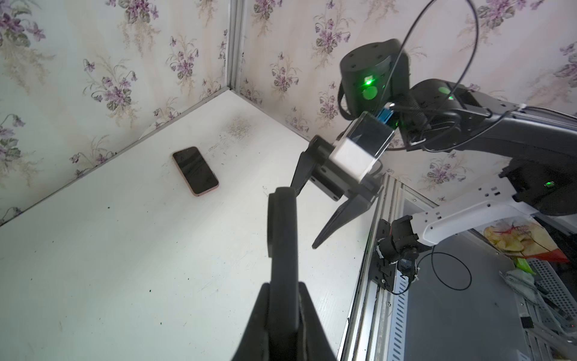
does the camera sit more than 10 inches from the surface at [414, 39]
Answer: yes
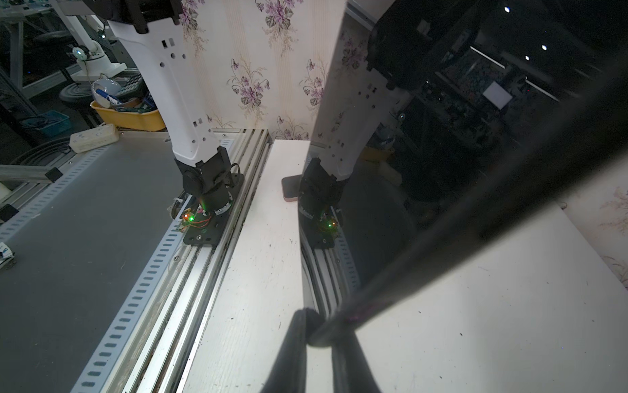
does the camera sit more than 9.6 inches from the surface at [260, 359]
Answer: yes
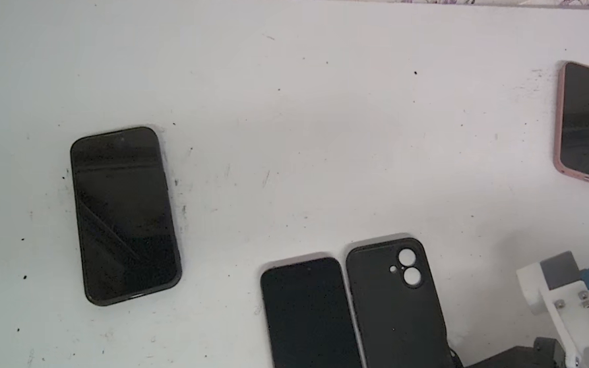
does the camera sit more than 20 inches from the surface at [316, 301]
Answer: no
